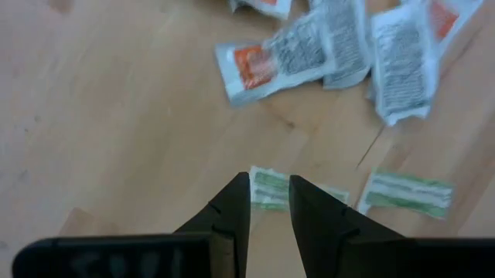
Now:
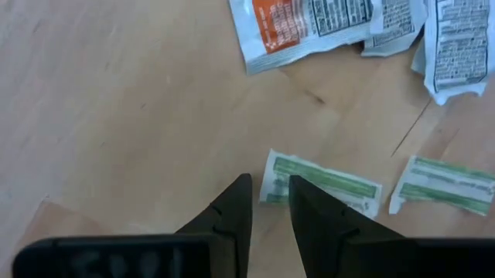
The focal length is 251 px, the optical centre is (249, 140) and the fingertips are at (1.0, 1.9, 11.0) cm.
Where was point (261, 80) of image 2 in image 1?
[242, 111]
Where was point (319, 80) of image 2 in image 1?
[289, 109]
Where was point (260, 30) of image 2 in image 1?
[239, 73]
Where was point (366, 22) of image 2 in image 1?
[322, 64]
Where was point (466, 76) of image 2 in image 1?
[409, 103]
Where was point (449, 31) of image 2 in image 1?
[391, 68]
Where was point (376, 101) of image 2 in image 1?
[338, 124]
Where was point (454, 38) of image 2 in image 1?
[396, 74]
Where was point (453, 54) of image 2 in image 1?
[397, 86]
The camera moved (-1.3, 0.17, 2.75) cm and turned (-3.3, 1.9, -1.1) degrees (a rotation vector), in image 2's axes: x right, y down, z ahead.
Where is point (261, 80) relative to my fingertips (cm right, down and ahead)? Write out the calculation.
In image 1: (242, 111)
Lens distortion: small
With the camera's turn undone = (242, 111) rotated by (3.3, -1.9, 1.1) degrees = (234, 96)
Shift in x = 234 − 261 = -27 px
Pixels from centre = 234 − 249 = -15 px
Depth = (focal length × move right − pixels from centre × move ahead) ÷ shift = (251 × (-1.3) − (-15) × 2.75) ÷ (-27) = (-326.3 − (-41.25)) ÷ (-27) = -285.05 ÷ (-27) = 10.6 cm
Right of the camera = (x − centre x) × depth ÷ focal length = (261 − 249) × 10.6 ÷ 251 = 0.5 cm
Down from the camera = (y − centre y) × depth ÷ focal length = (80 − 140) × 10.6 ÷ 251 = -2.5 cm
From the fingertips = (right, down, depth) − fingertips = (0.5, -2.5, 10.6) − (1.0, 1.9, 11.0) = (-0.5, -4.4, -0.4) cm
Between the fingers? no
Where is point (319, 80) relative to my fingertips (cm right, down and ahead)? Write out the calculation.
In image 1: (289, 109)
Lens distortion: small
With the camera's turn undone = (289, 109) rotated by (3.3, -1.9, 1.1) degrees = (282, 95)
Shift in x = 282 − 319 = -37 px
Pixels from centre = 282 − 249 = 33 px
Depth = (focal length × move right − pixels from centre × move ahead) ÷ shift = (251 × (-1.3) − 33 × 2.75) ÷ (-37) = (-326.3 − 90.75) ÷ (-37) = -417.05 ÷ (-37) = 11.3 cm
Right of the camera = (x − centre x) × depth ÷ focal length = (319 − 249) × 11.3 ÷ 251 = 3.2 cm
Down from the camera = (y − centre y) × depth ÷ focal length = (80 − 140) × 11.3 ÷ 251 = -2.7 cm
From the fingertips = (right, down, depth) − fingertips = (3.2, -2.7, 11.3) − (1.0, 1.9, 11.0) = (2.2, -4.6, 0.3) cm
Between the fingers? no
